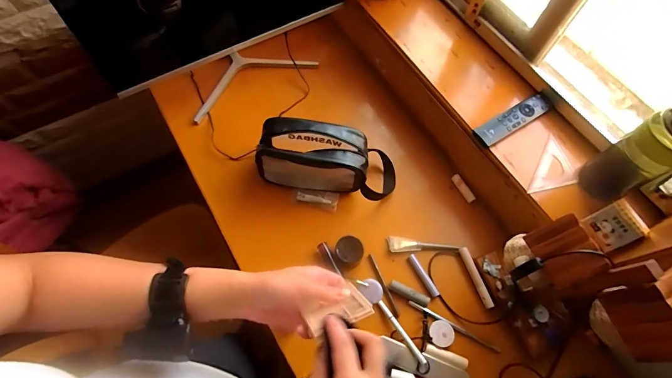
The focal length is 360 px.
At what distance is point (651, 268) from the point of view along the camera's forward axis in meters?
0.41

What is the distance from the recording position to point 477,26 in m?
0.76

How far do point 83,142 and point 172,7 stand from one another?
795 mm

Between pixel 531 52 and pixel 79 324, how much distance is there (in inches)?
32.46

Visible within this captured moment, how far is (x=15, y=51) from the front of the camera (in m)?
0.87

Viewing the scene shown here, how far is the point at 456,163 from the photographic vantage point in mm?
752

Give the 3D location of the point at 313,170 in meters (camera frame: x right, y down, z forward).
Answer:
(-0.041, -0.034, 0.666)

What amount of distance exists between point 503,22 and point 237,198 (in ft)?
2.08

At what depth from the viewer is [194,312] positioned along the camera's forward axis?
38.9 centimetres

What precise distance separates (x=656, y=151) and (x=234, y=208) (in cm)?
69.9

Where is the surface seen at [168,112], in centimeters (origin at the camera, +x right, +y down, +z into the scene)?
(-36.6, -16.6, 78.1)

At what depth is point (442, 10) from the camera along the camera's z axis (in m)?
0.81

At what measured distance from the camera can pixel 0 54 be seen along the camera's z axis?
0.86 meters

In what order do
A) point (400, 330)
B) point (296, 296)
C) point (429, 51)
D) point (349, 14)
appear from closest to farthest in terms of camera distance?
point (296, 296) < point (400, 330) < point (429, 51) < point (349, 14)

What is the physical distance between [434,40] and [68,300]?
752 mm

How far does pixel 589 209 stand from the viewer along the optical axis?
24.54 inches

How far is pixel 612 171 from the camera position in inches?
22.76

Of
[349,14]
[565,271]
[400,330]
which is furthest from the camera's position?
[349,14]

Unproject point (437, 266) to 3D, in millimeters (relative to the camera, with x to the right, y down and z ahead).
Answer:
(196, 149, 687)

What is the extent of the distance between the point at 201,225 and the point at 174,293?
1.909 ft

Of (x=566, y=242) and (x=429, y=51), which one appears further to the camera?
(x=429, y=51)

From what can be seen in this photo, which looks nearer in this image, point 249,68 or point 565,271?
point 565,271

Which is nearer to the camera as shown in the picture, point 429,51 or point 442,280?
point 442,280
